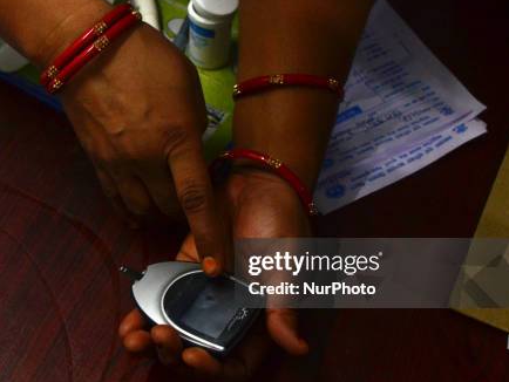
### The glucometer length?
3.0 inches

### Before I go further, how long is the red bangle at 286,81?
2.5 inches

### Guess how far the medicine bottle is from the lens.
27.2 inches

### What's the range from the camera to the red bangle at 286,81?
25.8 inches

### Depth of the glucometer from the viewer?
23.8 inches

